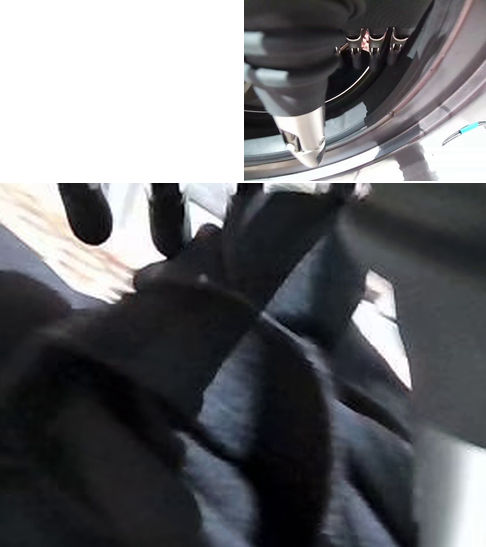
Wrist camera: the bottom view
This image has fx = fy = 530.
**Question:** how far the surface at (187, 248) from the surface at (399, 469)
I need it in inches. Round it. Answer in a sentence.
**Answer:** As the crow flies, the surface at (187, 248) to the surface at (399, 469) is 3in.

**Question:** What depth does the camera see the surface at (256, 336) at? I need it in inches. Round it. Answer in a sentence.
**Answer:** The surface at (256, 336) has a depth from the camera of 5in.

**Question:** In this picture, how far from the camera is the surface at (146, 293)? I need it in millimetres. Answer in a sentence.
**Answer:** Looking through the camera, the surface at (146, 293) is about 120mm away.

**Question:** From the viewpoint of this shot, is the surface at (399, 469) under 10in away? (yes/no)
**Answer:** yes

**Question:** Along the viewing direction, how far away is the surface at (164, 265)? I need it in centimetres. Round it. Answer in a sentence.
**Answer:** From the lens, the surface at (164, 265) is about 13cm away.

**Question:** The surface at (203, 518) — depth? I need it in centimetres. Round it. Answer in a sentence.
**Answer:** Relative to the camera, the surface at (203, 518) sits at a depth of 9cm.

